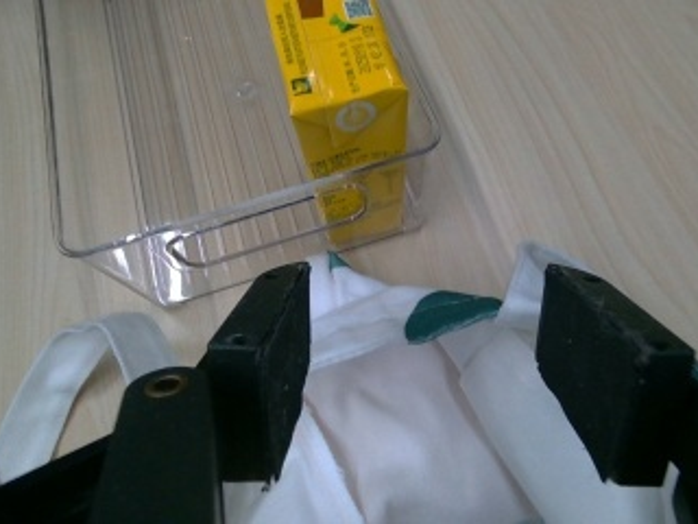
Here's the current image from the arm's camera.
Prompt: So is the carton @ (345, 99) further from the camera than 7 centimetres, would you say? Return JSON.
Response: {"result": true}

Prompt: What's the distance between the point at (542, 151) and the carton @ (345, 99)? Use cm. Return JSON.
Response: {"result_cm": 16.6}

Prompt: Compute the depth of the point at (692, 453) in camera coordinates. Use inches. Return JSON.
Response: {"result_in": 2.4}

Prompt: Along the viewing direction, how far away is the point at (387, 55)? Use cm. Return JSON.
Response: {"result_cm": 16.0}

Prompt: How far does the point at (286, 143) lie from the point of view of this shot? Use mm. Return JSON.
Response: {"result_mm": 288}

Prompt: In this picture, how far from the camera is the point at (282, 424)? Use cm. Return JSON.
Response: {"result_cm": 7.7}

